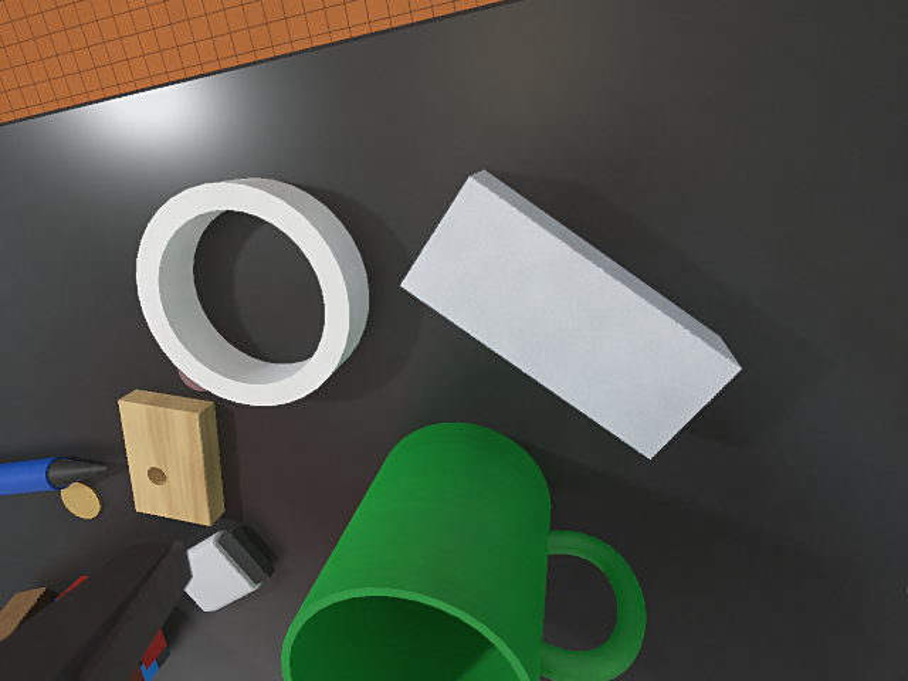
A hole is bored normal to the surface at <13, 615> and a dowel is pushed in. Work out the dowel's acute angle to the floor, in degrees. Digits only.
0
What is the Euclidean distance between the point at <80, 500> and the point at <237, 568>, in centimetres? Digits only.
11
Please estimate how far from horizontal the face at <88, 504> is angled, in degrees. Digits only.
0
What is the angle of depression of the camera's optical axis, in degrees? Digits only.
67
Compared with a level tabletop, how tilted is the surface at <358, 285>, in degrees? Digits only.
90
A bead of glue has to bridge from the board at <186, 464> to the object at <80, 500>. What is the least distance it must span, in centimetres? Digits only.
4
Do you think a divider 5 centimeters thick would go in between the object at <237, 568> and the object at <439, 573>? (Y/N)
Y.
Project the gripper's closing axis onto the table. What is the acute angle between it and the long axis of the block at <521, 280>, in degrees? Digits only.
34
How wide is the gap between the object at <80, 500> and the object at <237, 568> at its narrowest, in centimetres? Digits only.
5
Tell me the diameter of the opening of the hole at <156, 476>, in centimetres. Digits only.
1
